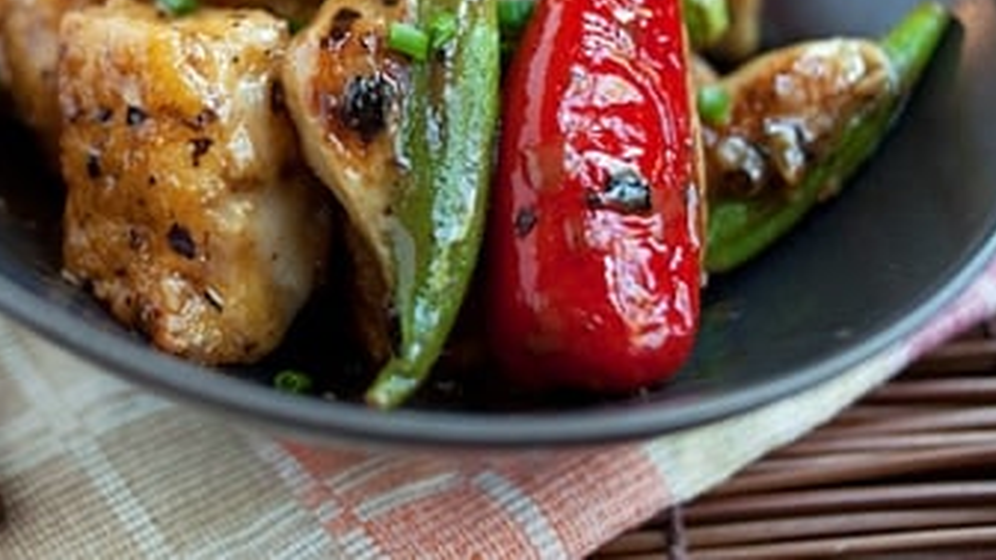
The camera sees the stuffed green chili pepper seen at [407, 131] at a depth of 31.5 centimetres.
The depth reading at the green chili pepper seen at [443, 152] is 31.5 centimetres.
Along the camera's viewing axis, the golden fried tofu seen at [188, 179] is 32.1 centimetres out.
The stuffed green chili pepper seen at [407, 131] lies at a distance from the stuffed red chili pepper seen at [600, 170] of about 2.7 centimetres.
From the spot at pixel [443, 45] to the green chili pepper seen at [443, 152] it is 1.6 centimetres.
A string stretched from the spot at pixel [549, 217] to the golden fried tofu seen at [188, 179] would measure 5.1 centimetres.
